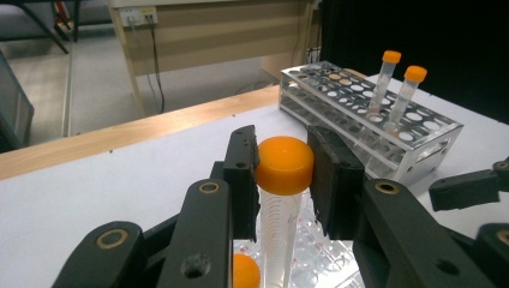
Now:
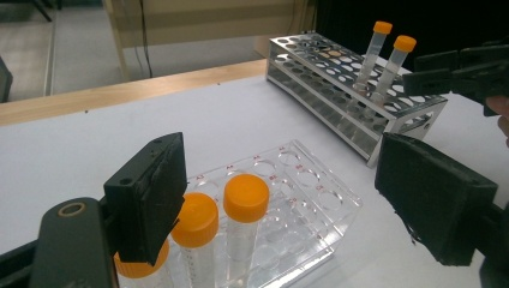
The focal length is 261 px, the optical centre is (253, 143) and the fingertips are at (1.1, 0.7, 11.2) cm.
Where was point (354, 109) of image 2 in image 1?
[367, 137]
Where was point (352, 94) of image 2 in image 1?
[365, 124]
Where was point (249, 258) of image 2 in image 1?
out of view
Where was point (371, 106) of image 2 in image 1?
[385, 136]
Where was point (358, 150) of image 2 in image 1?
[374, 177]
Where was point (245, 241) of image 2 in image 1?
out of view
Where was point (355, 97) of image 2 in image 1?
[369, 127]
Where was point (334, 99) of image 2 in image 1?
[347, 127]
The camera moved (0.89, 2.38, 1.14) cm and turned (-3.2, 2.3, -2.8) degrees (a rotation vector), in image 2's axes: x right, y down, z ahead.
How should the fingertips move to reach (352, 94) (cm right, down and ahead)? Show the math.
In image 1: (365, 124)
Lens distortion: small
Corrected for the turn = (365, 124) rotated by (3.2, -2.3, 2.8) degrees = (354, 115)
Shift in y = 115 - 94 = 21 px
Pixels from centre = 115 - 143 = -28 px
Depth = (focal length * move down - pixels from centre * move ahead) / shift = (261 * 2.38 - (-28) * 1.14) / 21 = (621.18 - (-31.92)) / 21 = 653.1 / 21 = 31.1 cm
Right of the camera = (x - centre x) * depth / focal length = (352 - 253) * 31.1 / 261 = 11.8 cm
Down from the camera = (y - centre y) * depth / focal length = (94 - 143) * 31.1 / 261 = -5.8 cm
From the fingertips = (right, down, depth) - fingertips = (11.8, -5.8, 31.1) - (1.1, 0.7, 11.2) = (10.7, -6.5, 19.9) cm
Between the fingers? no
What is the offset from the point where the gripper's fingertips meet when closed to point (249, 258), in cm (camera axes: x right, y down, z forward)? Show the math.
In image 1: out of view, so can't triangulate
Depth: about 14.4 cm
Right of the camera = (x - centre x) * depth / focal length = (249 - 253) * 14.4 / 261 = -0.2 cm
Down from the camera = (y - centre y) * depth / focal length = (258 - 143) * 14.4 / 261 = 6.3 cm
From the fingertips = (right, down, depth) - fingertips = (-0.2, 6.3, 14.4) - (1.1, 0.7, 11.2) = (-1.3, 5.6, 3.2) cm
Between the fingers? no
